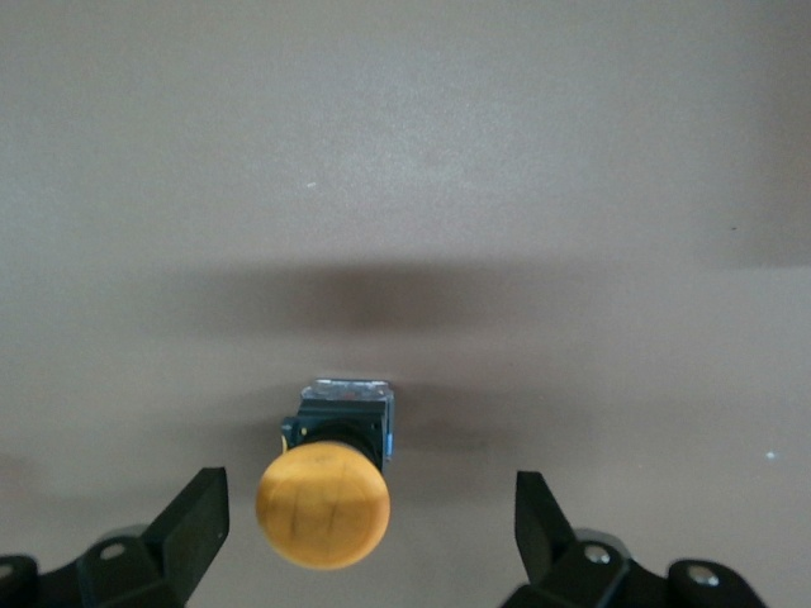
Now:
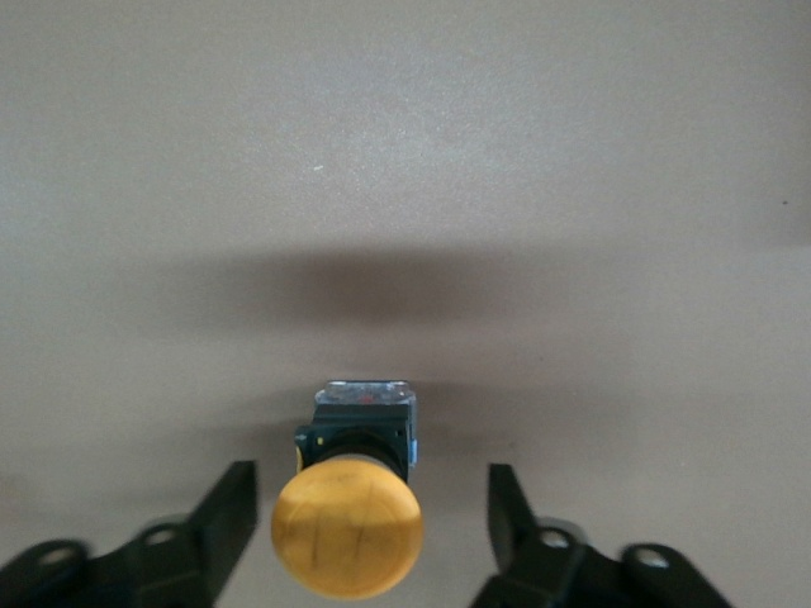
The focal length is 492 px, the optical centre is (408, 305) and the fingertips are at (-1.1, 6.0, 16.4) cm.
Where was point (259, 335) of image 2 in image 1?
[253, 335]
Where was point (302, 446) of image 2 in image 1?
[287, 435]
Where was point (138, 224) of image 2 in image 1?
[146, 230]
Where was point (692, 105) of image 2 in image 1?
[651, 138]
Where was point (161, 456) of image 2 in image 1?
[158, 443]
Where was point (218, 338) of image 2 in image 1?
[215, 337]
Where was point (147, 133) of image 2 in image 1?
[158, 149]
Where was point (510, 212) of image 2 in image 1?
[484, 229]
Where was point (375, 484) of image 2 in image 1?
[348, 465]
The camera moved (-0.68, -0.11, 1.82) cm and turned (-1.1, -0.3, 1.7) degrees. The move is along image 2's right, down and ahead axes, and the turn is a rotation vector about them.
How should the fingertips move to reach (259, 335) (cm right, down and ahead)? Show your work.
Same point in image 1: (253, 335)
Lens distortion: small
Corrected for the turn = (253, 335) rotated by (1.1, 0.3, -1.7) degrees = (257, 330)
Shift in y = 330 - 335 = -5 px, too small to triangulate
Depth by eye: about 19.2 cm
Right of the camera = (x - centre x) * depth / focal length = (259 - 408) * 19.2 / 492 = -5.8 cm
Down from the camera = (y - centre y) * depth / focal length = (335 - 305) * 19.2 / 492 = 1.2 cm
Offset = (right, down, depth) - fingertips = (-5.8, 1.2, 19.2) - (-1.1, 6.0, 16.4) = (-4.7, -4.8, 2.8) cm
Would the fingertips close on that exact spot? no
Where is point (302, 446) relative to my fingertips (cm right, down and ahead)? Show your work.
Same point in image 1: (287, 435)
Lens distortion: small
Corrected for the turn = (287, 435) rotated by (1.1, 0.3, -1.7) degrees = (294, 428)
Shift in y = 428 - 446 = -18 px
Pixels from centre = 428 - 305 = 123 px
Depth = (focal length * move down - pixels from centre * move ahead) / shift = (492 * (-0.11) - 123 * 1.82) / (-18) = (-54.12 - 223.86) / (-18) = -277.98 / (-18) = 15.4 cm
Right of the camera = (x - centre x) * depth / focal length = (302 - 408) * 15.4 / 492 = -3.3 cm
Down from the camera = (y - centre y) * depth / focal length = (446 - 305) * 15.4 / 492 = 4.4 cm
Offset = (right, down, depth) - fingertips = (-3.3, 4.4, 15.4) - (-1.1, 6.0, 16.4) = (-2.2, -1.6, -1.0) cm
Would the fingertips close on that exact spot? maybe
